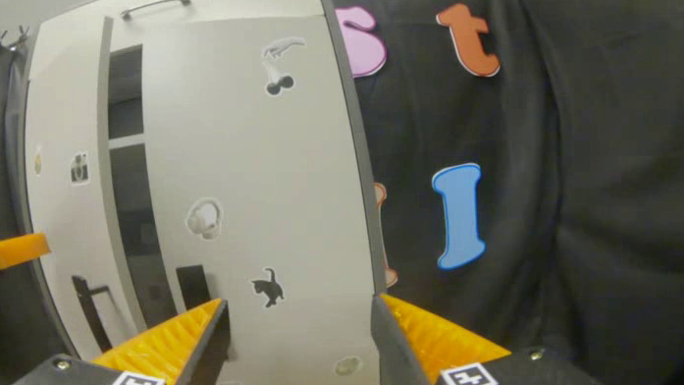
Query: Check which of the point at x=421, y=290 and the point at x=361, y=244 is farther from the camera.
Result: The point at x=421, y=290
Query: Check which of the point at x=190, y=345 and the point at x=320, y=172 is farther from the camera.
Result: The point at x=320, y=172
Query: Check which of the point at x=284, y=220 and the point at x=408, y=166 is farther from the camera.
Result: The point at x=408, y=166
